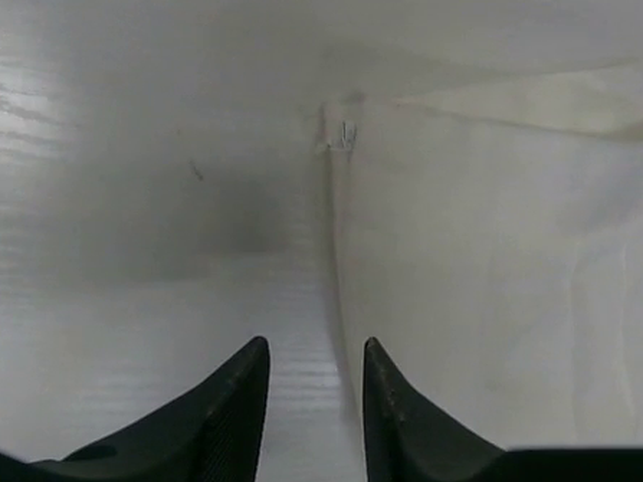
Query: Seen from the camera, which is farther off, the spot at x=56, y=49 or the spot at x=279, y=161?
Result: the spot at x=279, y=161
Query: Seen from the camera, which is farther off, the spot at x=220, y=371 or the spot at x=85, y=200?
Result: the spot at x=85, y=200
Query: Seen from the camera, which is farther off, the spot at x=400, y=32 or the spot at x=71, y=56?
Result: the spot at x=400, y=32
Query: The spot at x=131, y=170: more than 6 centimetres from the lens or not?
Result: yes
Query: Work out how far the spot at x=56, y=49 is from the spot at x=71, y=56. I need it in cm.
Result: 0.3 centimetres
